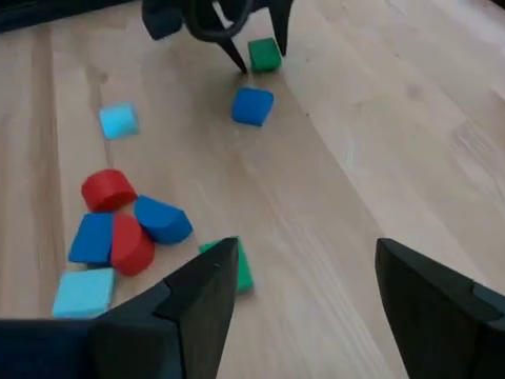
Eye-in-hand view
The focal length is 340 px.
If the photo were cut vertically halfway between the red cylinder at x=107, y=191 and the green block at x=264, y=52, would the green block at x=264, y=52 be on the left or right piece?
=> right
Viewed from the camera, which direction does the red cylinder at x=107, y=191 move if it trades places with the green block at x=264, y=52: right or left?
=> right
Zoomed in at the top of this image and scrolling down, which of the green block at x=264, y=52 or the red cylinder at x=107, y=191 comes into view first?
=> the green block
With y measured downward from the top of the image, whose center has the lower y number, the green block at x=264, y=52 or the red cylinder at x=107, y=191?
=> the green block
